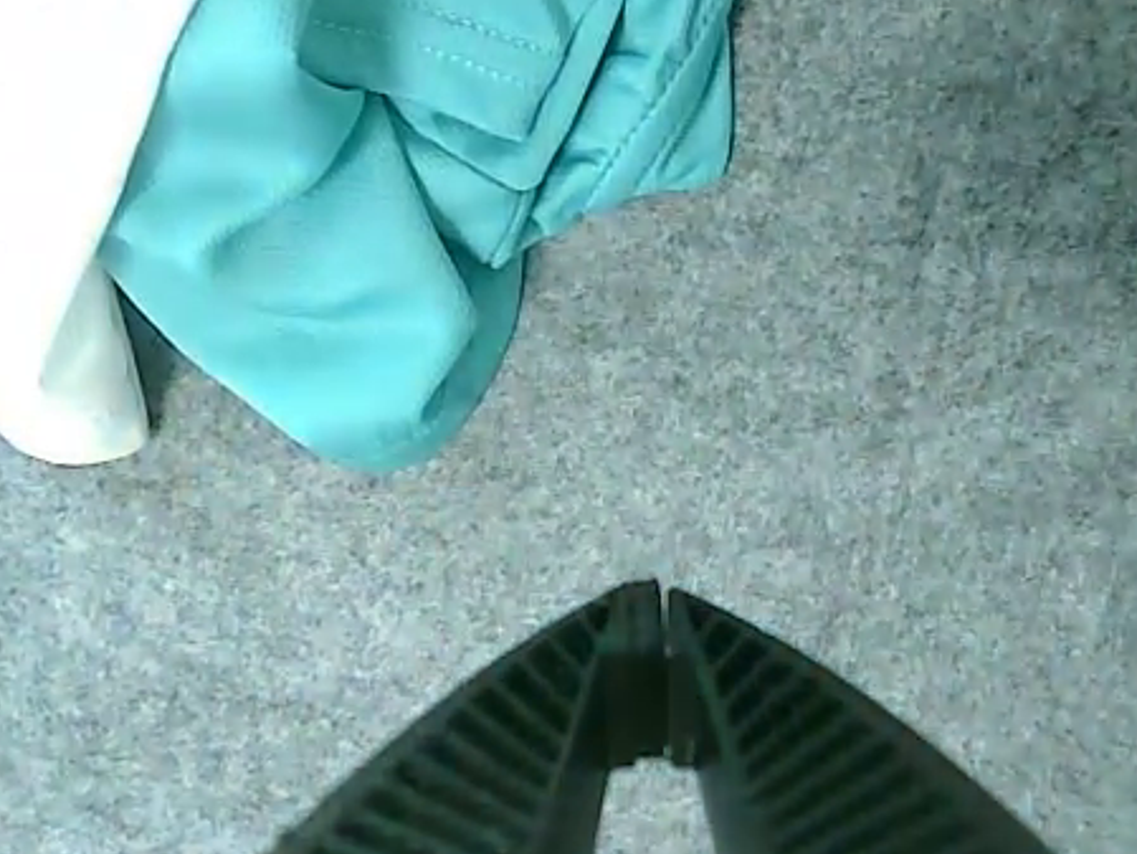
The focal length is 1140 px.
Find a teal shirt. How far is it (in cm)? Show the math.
Position in the image: (457, 41)
Opposite edges: (196, 11), (667, 189)
Apparent span = √((667 - 196)² + (189 - 11)²) = 504 px
Real span ≈ 8.8 cm
Distance from the camera = focal length · real span / apparent span = 1140 · 8.8 / 504 = 19.9 cm
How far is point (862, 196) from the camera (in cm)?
23.0
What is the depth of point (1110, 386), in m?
0.232
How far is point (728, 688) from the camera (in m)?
0.112
